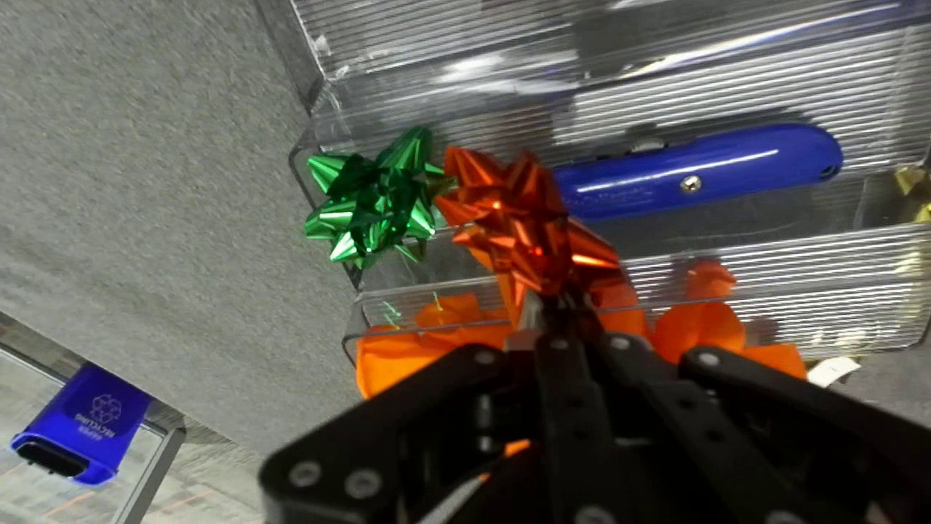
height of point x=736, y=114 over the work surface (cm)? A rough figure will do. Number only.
3
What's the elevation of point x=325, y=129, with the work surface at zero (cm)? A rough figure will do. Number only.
2
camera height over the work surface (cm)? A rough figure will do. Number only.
24
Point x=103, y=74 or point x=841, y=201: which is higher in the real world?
point x=841, y=201
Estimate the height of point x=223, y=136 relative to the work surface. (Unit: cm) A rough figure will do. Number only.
0
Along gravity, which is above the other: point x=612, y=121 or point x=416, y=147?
point x=416, y=147
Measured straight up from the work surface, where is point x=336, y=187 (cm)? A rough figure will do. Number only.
7
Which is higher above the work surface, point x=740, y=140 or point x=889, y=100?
point x=740, y=140
